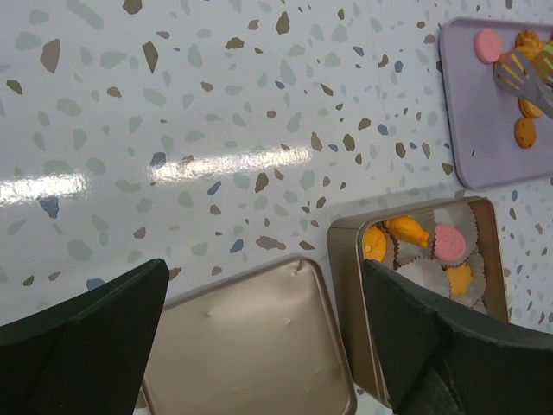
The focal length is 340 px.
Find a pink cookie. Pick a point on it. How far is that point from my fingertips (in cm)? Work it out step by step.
Where the fingertips would meet: pixel (263, 266), depth ≈ 14.8 cm
Pink cookie: pixel (486, 41), depth ≈ 44.0 cm
Forward = object depth − fingertip depth = 44.0 − 14.8 = 29.2 cm
Right of the fingertips ≈ 27.9 cm
Down from the fingertips ≈ -24.8 cm
Straight-line distance = √(forward² + right² + down²) = √(29.2² + 27.9² + (-24.8)²) = 47.4 cm
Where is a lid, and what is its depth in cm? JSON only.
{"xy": [252, 346], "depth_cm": 31.8}
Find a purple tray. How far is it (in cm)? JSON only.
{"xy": [490, 160], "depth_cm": 44.8}
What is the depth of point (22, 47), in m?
0.254
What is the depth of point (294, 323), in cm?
33.4
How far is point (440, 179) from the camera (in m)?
0.416
